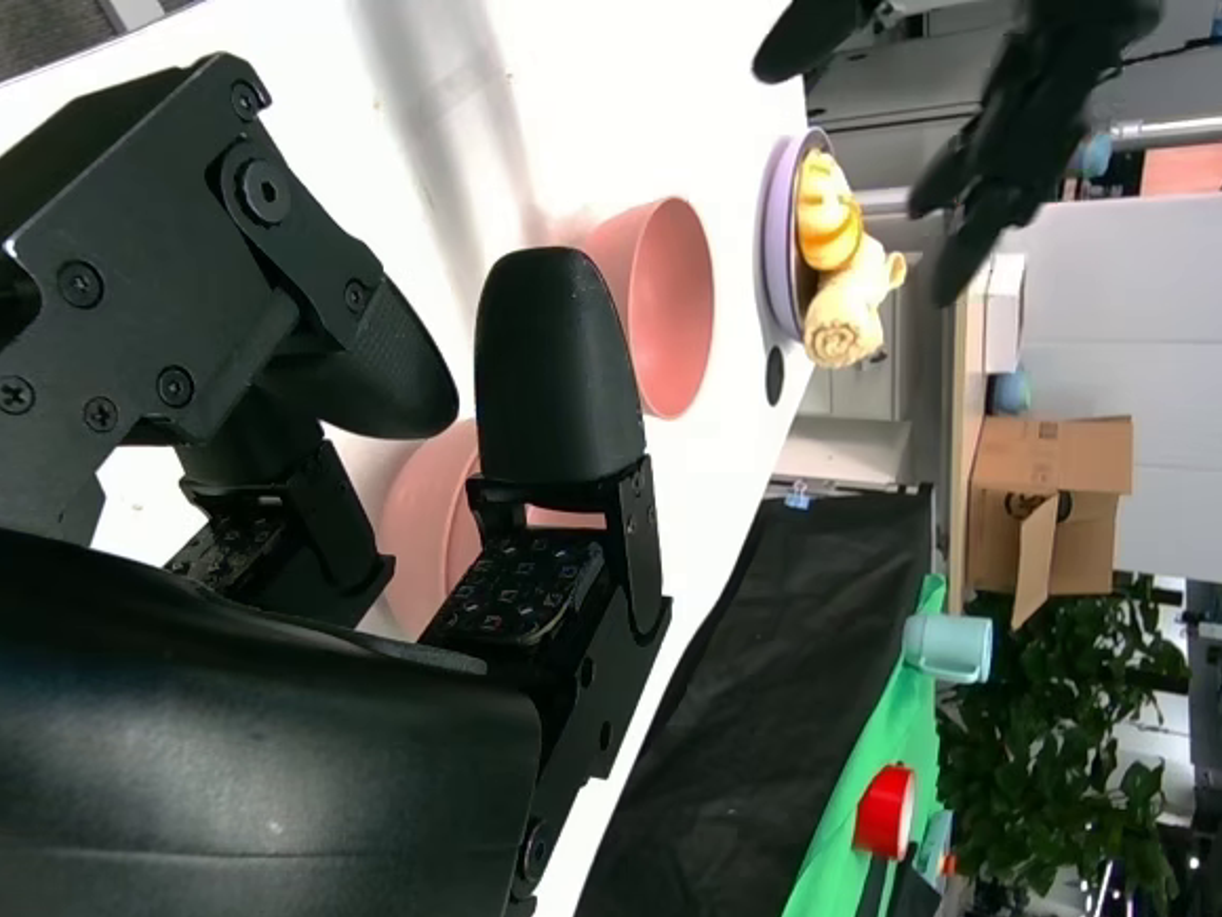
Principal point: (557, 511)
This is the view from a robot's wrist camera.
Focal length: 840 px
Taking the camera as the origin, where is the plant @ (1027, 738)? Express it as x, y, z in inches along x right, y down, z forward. (75.9, 36.7, 133.1)
